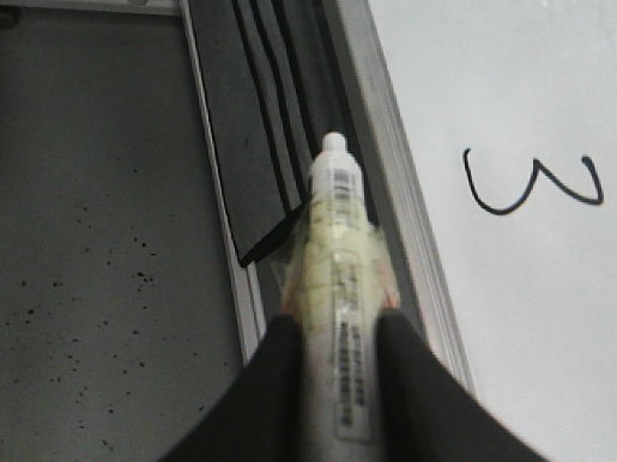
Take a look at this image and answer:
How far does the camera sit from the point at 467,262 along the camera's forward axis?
0.999ft

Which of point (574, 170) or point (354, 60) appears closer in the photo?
point (574, 170)

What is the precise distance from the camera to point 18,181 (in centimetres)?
105.0

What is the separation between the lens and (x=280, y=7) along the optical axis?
505mm

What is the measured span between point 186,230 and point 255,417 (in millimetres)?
1073

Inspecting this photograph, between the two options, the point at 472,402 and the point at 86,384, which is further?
the point at 86,384

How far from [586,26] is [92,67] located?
1.053m

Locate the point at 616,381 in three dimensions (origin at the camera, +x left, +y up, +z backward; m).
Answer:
(-0.138, -0.067, -0.263)

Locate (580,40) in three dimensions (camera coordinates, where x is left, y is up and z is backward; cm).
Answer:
(-13.4, 9.4, -27.9)

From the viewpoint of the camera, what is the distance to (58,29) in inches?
44.94

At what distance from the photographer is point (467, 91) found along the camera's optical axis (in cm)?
30.9

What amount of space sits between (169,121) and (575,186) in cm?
100.4

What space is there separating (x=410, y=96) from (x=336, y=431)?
0.266 metres

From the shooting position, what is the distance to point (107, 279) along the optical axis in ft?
3.463

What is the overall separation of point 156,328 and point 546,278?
881mm

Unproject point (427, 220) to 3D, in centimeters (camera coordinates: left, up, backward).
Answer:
(-6.5, 0.6, -31.8)

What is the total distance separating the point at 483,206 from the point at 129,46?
105.5 centimetres

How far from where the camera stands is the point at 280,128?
52.8cm

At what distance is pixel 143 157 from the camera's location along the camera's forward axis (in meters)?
1.138

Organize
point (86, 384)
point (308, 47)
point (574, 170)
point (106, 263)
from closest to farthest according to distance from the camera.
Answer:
point (574, 170)
point (308, 47)
point (86, 384)
point (106, 263)

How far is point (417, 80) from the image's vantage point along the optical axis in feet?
1.069

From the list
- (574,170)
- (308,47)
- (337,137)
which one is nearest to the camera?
(337,137)

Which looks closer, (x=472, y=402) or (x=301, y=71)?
(x=472, y=402)
